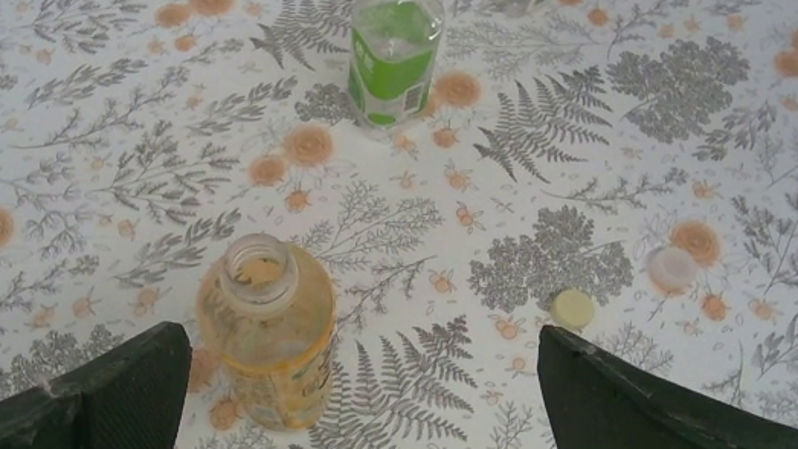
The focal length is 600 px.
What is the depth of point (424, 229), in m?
0.48
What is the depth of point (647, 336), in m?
0.45
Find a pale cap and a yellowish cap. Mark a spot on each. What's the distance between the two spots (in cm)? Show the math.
Pale cap: at (670, 269), depth ≈ 45.4 cm
Yellowish cap: at (574, 309), depth ≈ 44.1 cm
Offset in the image plane ≈ 8.4 cm
Depth offset = 45.4 − 44.1 = 1.3 cm
Total distance = √(offset in the image plane² + depth offset²) = √(8.4² + 1.3²) = 8.5 cm
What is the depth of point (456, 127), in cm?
52.0
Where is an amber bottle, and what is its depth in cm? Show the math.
Pixel: (267, 327)
Edges: (200, 332), (334, 332)
Span in the image = 334 − 200 = 134 px
Physical span ≈ 5.8 cm
Distance = focal length × physical span ÷ span in the image = 600 × 5.8 ÷ 134 = 26.0 cm
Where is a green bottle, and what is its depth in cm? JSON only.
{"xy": [392, 45], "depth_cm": 41.7}
